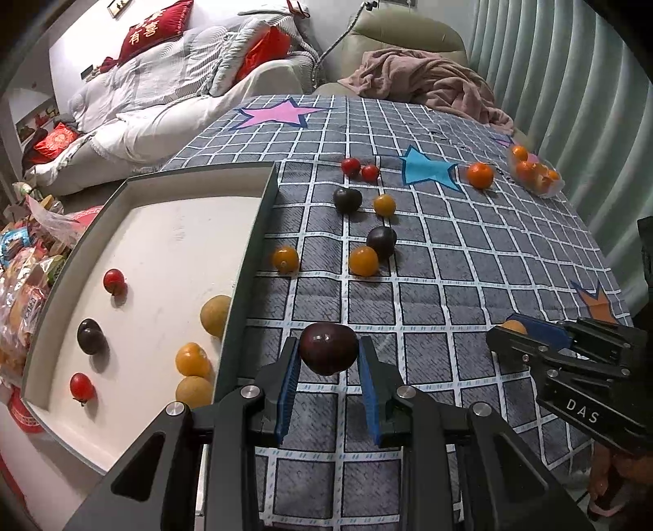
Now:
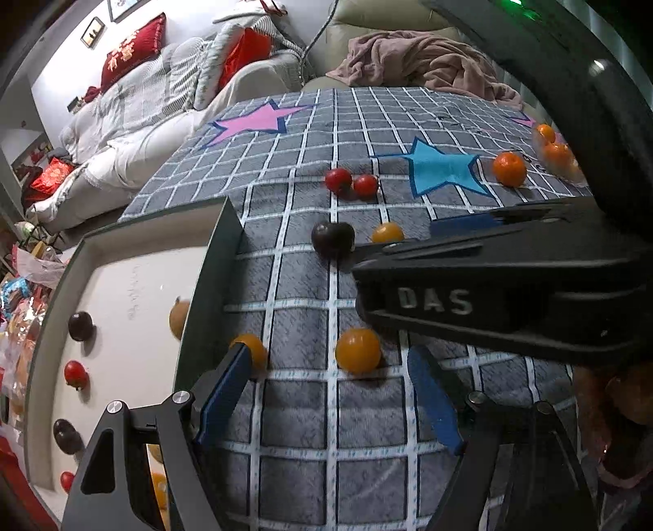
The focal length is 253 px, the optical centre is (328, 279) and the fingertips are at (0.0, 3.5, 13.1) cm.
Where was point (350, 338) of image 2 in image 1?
[359, 250]
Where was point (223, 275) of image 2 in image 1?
[267, 215]
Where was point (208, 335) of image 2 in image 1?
[257, 250]
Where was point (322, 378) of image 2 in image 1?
[338, 278]
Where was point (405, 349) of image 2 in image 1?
[393, 268]
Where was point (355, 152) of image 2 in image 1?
[363, 150]
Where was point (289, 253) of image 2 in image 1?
[315, 206]
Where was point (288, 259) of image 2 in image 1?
[315, 210]
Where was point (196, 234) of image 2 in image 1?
[239, 188]
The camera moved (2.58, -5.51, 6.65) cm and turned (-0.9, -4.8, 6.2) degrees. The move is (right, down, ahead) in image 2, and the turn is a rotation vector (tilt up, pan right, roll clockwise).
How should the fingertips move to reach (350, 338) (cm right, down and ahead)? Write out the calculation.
In image 1: (359, 250)
Lens distortion: small
Corrected for the turn = (359, 250) rotated by (0.9, 4.8, -6.2) degrees = (377, 241)
Disparity in y = 241 - 338 = -97 px
Pixels from centre = 241 - 279 = -38 px
Depth = (focal length × move down - pixels from centre × move ahead) / disparity = (253 × (-5.51) - (-38) × 6.65) / (-97) = (-1394.03 - (-252.7)) / (-97) = -1141.33 / (-97) = 11.8 cm
Right of the camera = (x - centre x) × depth / focal length = (350 - 328) × 11.8 / 253 = 1.0 cm
Down from the camera = (y - centre y) × depth / focal length = (338 - 279) × 11.8 / 253 = 2.8 cm
Offset = (right, down, depth) - fingertips = (1.0, 2.8, 11.8) - (0.0, 3.5, 13.1) = (1.0, -0.7, -1.3) cm
If I closed now, would that point be between the fingertips? yes
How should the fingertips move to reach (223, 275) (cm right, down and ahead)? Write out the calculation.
In image 1: (267, 215)
Lens distortion: small
Corrected for the turn = (267, 215) rotated by (0.9, 4.8, -6.2) degrees = (282, 218)
Disparity in x = 282 - 223 = 59 px
Pixels from centre = 282 - 328 = -46 px
Depth = (focal length × move right - pixels from centre × move ahead) / disparity = (253 × 2.58 - (-46) × 6.65) / 59 = (652.74 - (-305.9)) / 59 = 958.64 / 59 = 16.2 cm
Right of the camera ≈ -7.2 cm
Down from the camera ≈ -0.3 cm
Offset = (right, down, depth) - fingertips = (-7.2, -0.3, 16.2) - (0.0, 3.5, 13.1) = (-7.2, -3.8, 3.1) cm
If I closed now, would that point be between the fingertips? no
